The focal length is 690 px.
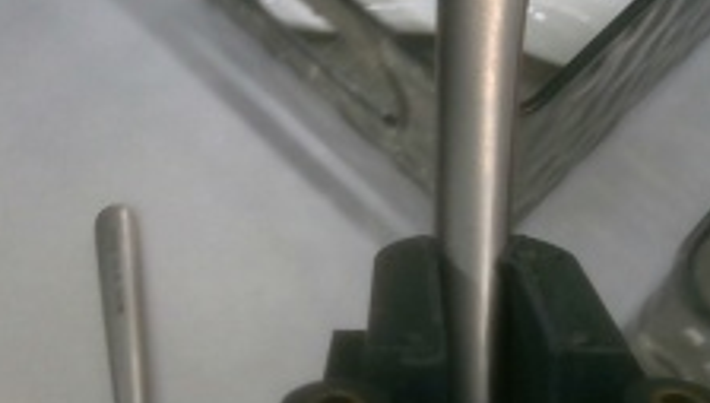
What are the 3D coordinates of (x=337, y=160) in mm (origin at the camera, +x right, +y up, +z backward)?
(-5, 13, -231)

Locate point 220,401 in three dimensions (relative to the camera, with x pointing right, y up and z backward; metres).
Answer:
(-0.039, -0.059, -0.203)

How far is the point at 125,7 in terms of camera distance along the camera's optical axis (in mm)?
269

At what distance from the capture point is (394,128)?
19.8 cm

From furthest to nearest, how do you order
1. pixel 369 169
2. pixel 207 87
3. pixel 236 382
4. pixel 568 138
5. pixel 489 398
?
pixel 207 87 > pixel 369 169 > pixel 236 382 > pixel 568 138 > pixel 489 398

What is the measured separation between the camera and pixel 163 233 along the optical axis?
228 millimetres

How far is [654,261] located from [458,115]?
0.463 feet

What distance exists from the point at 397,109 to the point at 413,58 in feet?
0.110

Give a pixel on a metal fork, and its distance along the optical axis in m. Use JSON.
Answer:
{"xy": [118, 341], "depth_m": 0.212}

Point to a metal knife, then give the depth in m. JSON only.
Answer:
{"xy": [483, 103], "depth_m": 0.088}

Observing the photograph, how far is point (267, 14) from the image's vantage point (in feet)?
0.719

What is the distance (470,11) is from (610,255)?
0.137 metres

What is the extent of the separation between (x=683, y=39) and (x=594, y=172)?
4.7 cm

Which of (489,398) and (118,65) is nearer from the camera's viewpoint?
(489,398)

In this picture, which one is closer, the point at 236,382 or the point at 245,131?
the point at 236,382

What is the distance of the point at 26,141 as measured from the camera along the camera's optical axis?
9.83 inches

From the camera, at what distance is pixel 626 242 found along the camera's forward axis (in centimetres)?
20.6

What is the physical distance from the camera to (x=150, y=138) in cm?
24.4

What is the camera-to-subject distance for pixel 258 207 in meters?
0.228
